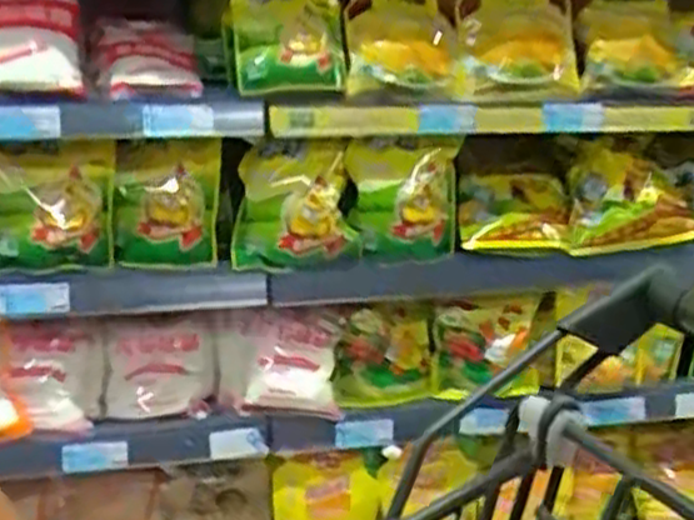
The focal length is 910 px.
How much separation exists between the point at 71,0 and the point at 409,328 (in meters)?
0.61

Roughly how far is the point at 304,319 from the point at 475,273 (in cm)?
23.5

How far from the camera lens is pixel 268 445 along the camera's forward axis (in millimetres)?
1209

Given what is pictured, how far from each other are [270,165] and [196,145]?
100 millimetres

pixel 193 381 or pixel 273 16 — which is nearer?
pixel 273 16

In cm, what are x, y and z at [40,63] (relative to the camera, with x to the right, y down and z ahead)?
(-34.6, -22.2, 103.1)

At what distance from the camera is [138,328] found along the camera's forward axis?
1208 mm

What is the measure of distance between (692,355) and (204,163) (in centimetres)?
68.1

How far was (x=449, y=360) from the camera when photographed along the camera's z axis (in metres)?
1.26

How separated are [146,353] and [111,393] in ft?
0.23

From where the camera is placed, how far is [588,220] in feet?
3.68

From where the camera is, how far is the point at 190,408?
1.21 meters

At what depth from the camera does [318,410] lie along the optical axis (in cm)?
121.0

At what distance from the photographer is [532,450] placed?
453 mm

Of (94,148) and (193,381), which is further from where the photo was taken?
(193,381)

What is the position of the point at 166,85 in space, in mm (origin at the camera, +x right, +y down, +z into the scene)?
(-211, -204, 1067)

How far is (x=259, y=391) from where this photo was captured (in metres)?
1.21

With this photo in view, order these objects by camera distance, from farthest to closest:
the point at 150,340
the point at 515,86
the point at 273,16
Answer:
1. the point at 150,340
2. the point at 273,16
3. the point at 515,86

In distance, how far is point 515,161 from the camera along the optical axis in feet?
3.60

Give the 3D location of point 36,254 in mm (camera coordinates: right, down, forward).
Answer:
(-369, -7, 1086)

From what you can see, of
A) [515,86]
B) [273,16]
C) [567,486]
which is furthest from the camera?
[273,16]

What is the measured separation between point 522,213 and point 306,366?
0.35 meters

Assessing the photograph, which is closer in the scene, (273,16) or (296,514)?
(273,16)
